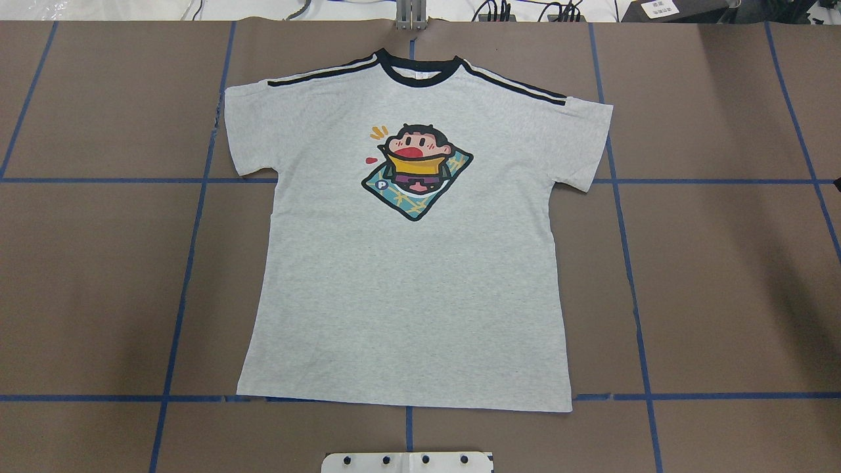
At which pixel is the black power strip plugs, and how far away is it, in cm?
(569, 12), 113.1 cm
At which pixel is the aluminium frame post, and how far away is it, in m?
(411, 14), 0.992 m
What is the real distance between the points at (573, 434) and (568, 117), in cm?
60.4
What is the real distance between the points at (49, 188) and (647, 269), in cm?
114.1
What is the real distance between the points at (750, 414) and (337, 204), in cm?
79.5
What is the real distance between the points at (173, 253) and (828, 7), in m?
1.684
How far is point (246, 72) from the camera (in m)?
0.979
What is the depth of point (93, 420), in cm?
73.8
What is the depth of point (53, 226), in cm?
85.7
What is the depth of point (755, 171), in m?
0.910
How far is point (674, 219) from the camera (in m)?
0.877
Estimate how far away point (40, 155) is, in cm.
90.2
